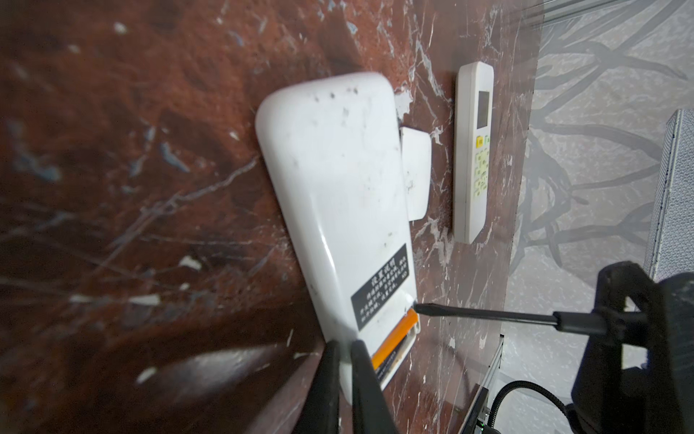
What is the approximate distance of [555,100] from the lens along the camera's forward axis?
0.560 metres

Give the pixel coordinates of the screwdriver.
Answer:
(488, 315)

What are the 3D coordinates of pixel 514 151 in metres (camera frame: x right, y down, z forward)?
(0.302, -0.108, 0.434)

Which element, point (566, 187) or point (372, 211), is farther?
point (566, 187)

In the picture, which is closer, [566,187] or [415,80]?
[415,80]

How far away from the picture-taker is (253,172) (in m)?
0.073

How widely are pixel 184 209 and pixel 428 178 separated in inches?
5.13

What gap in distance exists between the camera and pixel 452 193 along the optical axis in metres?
0.208

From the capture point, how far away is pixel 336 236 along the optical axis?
0.264 ft

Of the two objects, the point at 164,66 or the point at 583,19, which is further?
the point at 583,19

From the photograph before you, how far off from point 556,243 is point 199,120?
0.722 m

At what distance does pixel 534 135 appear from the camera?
22.99 inches

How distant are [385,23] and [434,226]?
12.6 centimetres

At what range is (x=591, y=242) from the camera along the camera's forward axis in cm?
52.0

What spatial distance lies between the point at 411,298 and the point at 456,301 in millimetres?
169

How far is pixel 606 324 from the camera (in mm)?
119

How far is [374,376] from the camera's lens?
0.074m

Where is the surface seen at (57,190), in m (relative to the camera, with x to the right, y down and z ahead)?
(-0.053, -0.004, 0.045)
